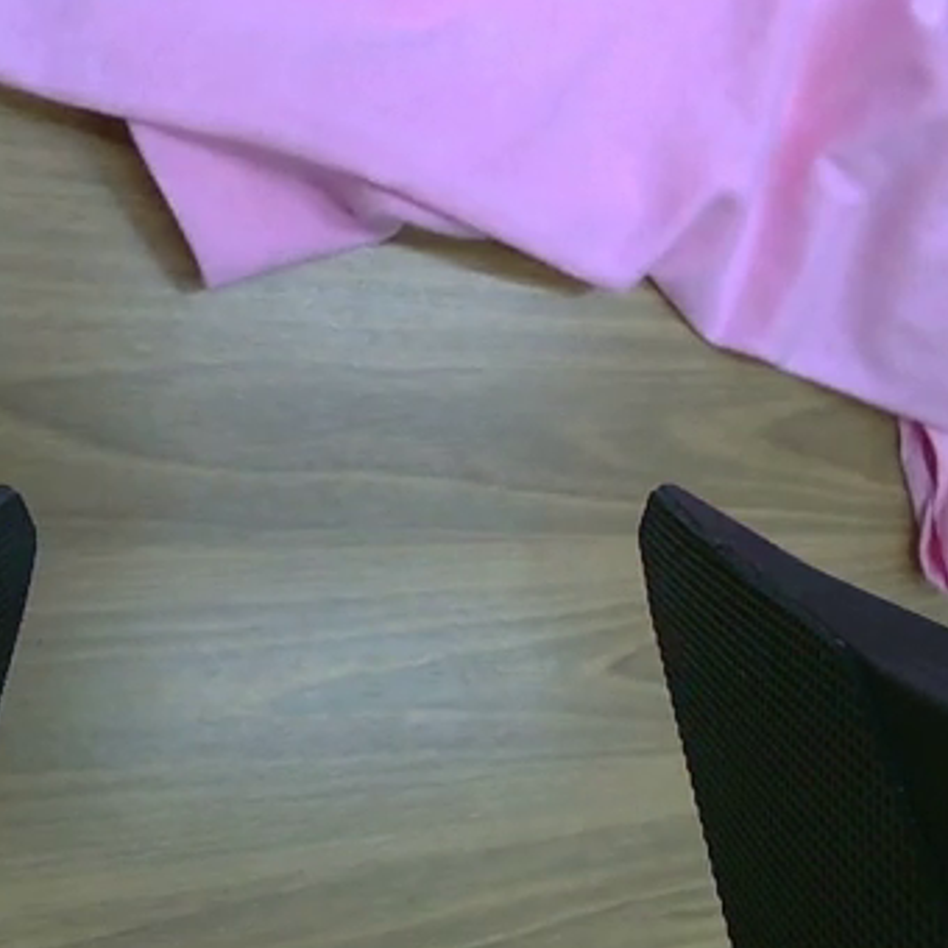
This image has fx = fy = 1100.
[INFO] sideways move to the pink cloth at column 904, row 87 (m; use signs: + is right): 0.145
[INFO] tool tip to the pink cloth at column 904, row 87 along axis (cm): 15.9
